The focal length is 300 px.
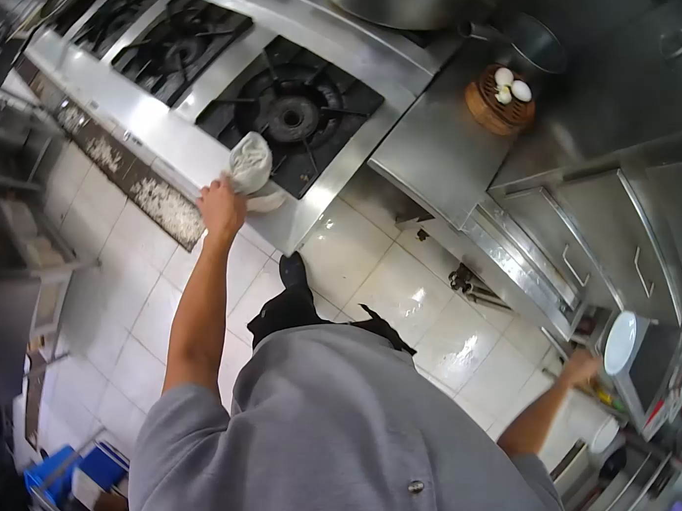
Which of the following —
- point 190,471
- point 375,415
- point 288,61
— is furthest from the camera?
point 288,61

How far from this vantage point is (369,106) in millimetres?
599

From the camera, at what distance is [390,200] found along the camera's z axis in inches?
51.52

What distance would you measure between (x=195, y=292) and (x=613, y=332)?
3.198ft

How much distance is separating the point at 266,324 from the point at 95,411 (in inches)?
69.01

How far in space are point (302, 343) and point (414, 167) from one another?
388mm

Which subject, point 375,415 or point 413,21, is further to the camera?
point 413,21

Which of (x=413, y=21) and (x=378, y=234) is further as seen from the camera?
(x=378, y=234)

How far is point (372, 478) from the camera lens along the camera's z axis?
0.180m

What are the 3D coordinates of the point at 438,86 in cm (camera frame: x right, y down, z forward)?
(21.0, -36.5, 55.4)

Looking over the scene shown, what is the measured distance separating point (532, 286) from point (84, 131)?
89.31 inches

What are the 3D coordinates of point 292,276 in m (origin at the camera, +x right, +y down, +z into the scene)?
(-0.209, 0.090, 1.293)

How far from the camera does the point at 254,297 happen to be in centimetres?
130.9

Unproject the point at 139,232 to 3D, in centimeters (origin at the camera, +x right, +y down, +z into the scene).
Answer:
(-99.7, -12.2, 125.3)

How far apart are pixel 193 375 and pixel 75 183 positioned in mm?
1676

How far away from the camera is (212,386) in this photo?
33.4 cm

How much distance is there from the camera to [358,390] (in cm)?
28.8

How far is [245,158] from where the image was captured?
0.553 m

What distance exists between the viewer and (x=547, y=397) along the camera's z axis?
0.422 meters

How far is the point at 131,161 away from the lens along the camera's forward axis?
1275mm

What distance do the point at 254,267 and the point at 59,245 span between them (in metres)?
1.173

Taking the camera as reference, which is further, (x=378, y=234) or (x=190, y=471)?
(x=378, y=234)

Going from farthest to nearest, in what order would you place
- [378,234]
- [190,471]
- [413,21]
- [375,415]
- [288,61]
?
[378,234], [288,61], [413,21], [375,415], [190,471]
